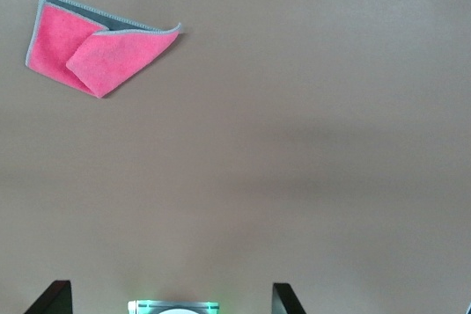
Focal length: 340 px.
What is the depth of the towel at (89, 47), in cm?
53.1
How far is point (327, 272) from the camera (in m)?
0.72
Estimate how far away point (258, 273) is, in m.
0.71
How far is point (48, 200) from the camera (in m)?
0.63
